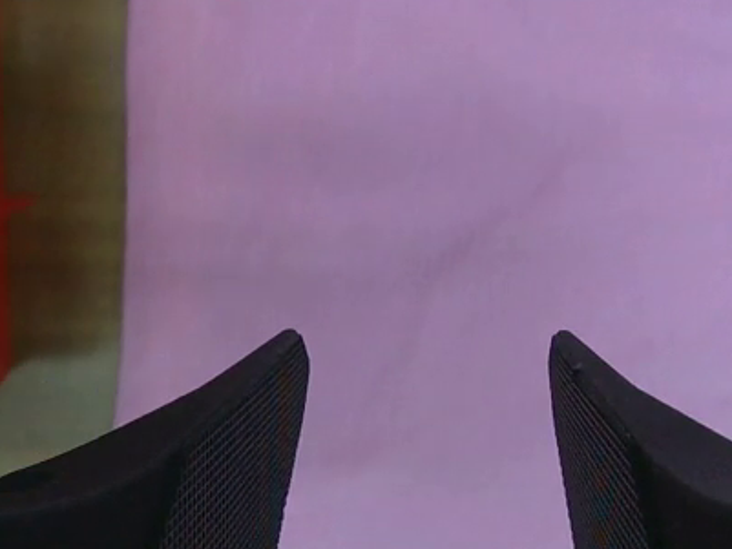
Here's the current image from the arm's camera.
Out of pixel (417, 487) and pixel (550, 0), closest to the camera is pixel (550, 0).
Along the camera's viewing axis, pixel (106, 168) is 222 mm out.
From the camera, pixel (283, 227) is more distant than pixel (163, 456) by 142 mm.
